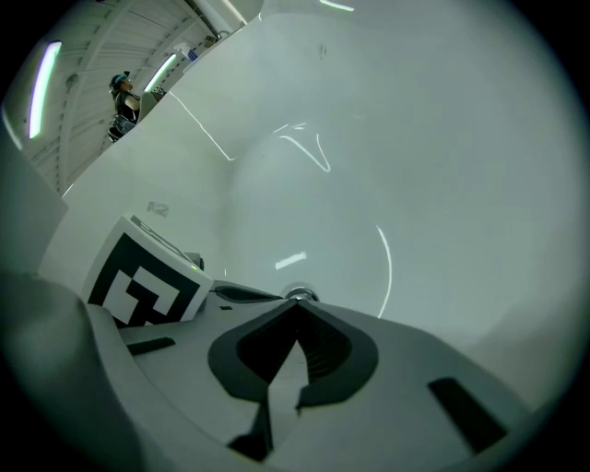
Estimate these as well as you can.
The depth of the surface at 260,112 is 44.0 cm.
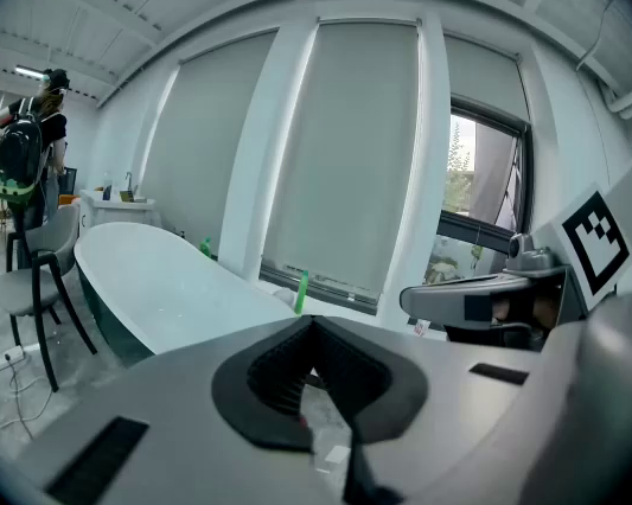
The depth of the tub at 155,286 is 87.9 cm.
